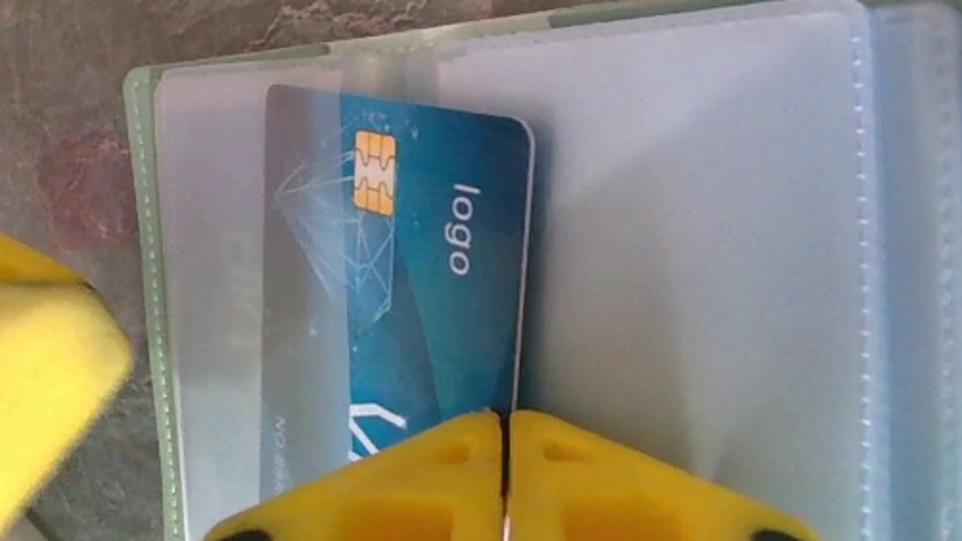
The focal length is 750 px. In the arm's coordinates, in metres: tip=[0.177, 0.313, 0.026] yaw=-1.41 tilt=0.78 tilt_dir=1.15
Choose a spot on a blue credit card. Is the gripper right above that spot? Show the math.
Blue credit card: at (435, 271)
Spot straight below the gripper: (565, 422)
Gap right in the picture ≈ -0.013 m
Gap up in the picture ≈ 0.021 m
Picture right, in the arm's axes = (cos(yaw), sin(yaw)) = (cos(-1.41), sin(-1.41)) = (0.160, -0.987)
Picture up, in the arm's axes = (-sin(yaw), cos(yaw)) = (0.987, 0.160)
Move = gap right · picture right + gap up · picture up = -0.013 · (0.160, -0.987) + 0.021 · (0.987, 0.160) = (0.019, 0.016) m
Goal = tip + move = (0.177, 0.313) + (0.019, 0.016) = (0.196, 0.329) m
Length of the move = √(0.019² + 0.016²) = 0.025 m
Lined up (within 0.02 m)? 0.025 ≥ 0.02, so no
